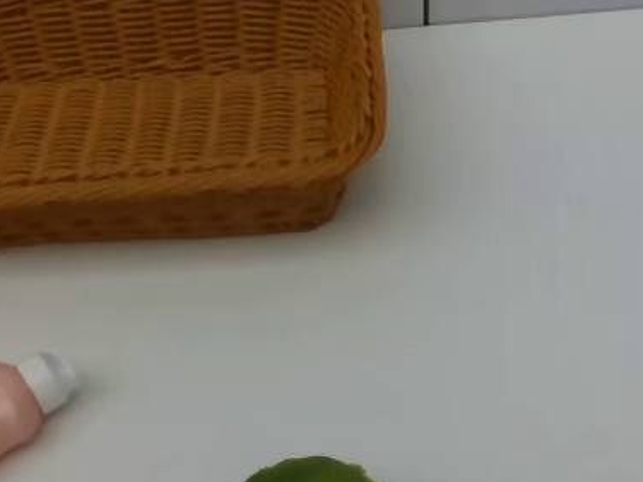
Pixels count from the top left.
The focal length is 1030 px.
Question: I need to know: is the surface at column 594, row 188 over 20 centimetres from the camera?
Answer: Yes

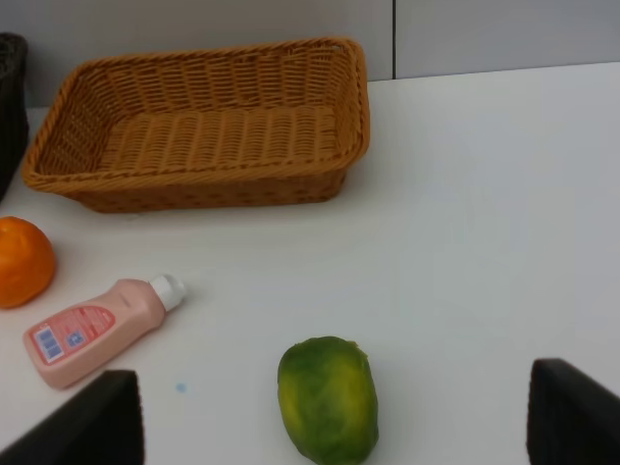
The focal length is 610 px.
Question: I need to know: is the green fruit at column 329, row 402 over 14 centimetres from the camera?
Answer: Yes

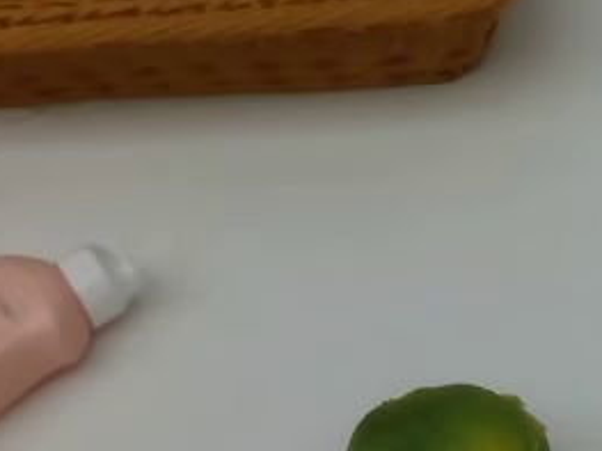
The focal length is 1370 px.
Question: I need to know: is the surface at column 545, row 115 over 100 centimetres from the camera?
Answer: No

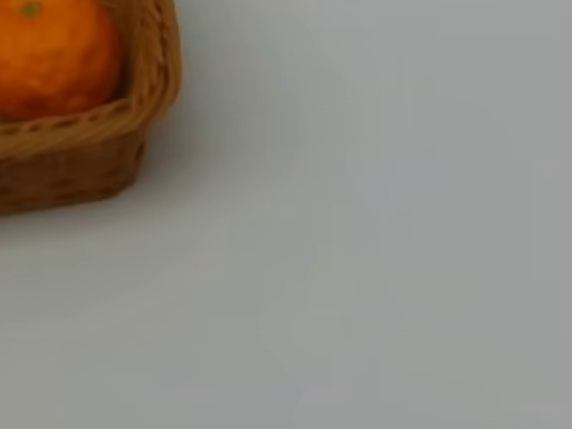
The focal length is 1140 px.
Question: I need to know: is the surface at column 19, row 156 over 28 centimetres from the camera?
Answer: Yes

